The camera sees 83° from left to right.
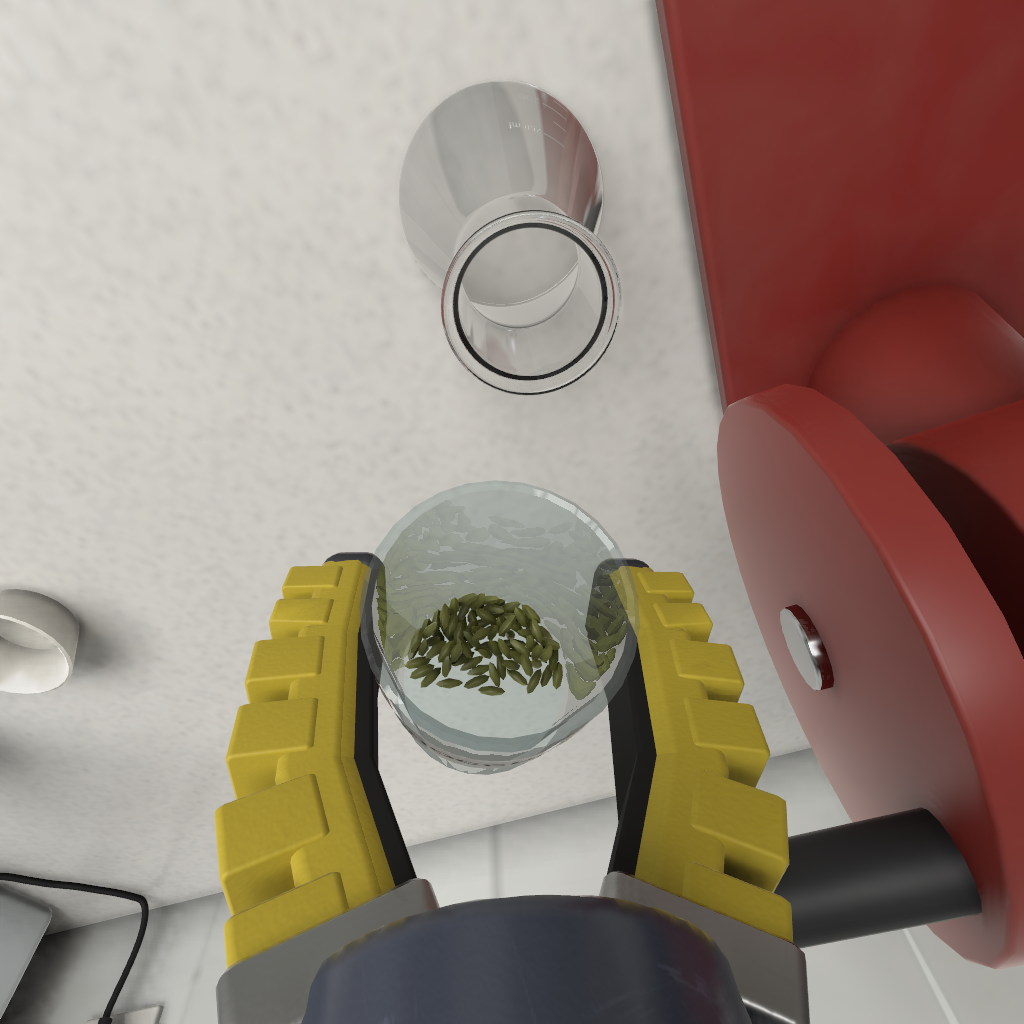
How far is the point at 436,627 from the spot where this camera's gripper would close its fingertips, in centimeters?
3.8

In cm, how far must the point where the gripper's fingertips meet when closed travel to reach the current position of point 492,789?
44.6

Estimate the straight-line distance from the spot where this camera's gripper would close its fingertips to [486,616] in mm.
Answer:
39

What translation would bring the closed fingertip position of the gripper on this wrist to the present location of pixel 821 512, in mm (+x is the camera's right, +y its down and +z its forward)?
(80, -26, 22)

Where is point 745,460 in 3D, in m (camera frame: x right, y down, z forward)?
(0.080, -0.018, 0.195)

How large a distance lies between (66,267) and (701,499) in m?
0.33

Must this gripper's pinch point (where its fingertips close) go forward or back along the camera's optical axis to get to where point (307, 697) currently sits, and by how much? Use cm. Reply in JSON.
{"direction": "back", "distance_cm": 3.1}

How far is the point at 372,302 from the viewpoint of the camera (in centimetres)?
25.6

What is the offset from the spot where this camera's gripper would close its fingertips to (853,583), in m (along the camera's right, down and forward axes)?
(0.085, -0.009, 0.017)

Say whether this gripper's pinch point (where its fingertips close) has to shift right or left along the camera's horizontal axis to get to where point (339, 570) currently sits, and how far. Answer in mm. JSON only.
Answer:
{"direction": "left", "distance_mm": 31}

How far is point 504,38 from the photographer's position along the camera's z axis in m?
0.20

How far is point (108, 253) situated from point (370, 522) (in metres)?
0.17

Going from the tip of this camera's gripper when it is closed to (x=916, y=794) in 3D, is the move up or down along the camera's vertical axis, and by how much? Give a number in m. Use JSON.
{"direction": "down", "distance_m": 0.044}

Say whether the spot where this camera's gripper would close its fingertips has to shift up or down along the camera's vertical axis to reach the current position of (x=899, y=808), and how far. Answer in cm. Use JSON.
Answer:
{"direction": "down", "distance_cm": 5.6}

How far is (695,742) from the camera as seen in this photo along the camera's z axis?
8.6cm

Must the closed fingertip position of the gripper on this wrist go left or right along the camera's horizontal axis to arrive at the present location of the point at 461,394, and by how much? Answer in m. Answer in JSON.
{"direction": "left", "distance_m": 0.021}

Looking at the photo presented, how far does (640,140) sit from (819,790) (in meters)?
0.49

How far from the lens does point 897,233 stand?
0.779ft

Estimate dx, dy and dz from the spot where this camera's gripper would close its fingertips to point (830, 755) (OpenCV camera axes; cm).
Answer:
(12.4, 6.6, 9.6)

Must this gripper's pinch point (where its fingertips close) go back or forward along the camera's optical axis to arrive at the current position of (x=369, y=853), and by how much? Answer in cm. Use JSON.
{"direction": "back", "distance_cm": 5.0}
